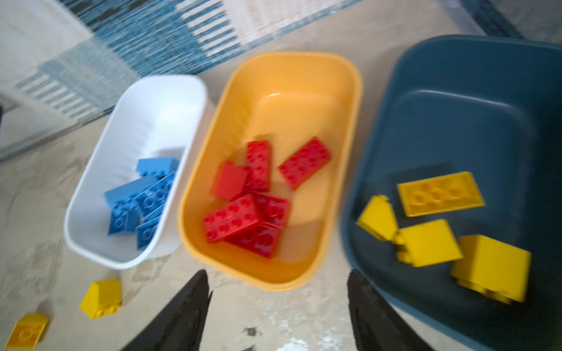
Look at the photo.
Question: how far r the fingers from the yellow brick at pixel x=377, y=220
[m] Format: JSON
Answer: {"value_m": 0.140}

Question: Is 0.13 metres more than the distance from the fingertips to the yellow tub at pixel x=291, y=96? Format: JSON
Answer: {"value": false}

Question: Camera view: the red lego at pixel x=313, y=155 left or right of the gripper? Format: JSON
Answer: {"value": "right"}

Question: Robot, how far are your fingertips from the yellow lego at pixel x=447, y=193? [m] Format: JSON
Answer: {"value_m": 0.199}

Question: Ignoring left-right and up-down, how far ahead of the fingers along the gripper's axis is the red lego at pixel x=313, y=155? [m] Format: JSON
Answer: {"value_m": 0.164}

